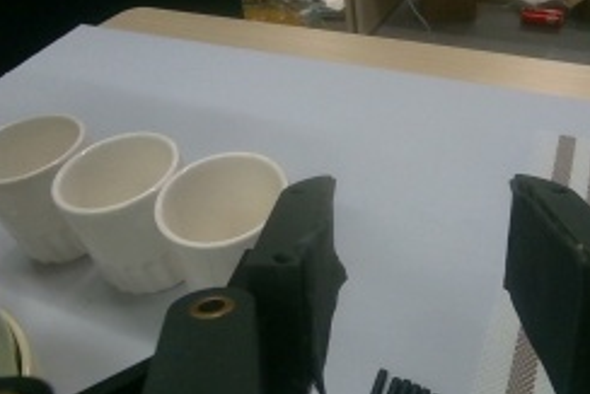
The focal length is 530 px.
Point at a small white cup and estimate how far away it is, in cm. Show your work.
Pixel: (110, 182)
Opposite edges: (114, 139), (117, 286)
Size in the image = √((117 − 114)² + (286 − 139)²) = 147 px
Physical size ≈ 7.9 cm
Depth = focal length × physical size ÷ size in the image = 530 × 7.9 ÷ 147 = 28.5 cm
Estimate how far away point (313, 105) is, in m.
0.42
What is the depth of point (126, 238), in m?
0.26
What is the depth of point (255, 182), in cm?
26.5
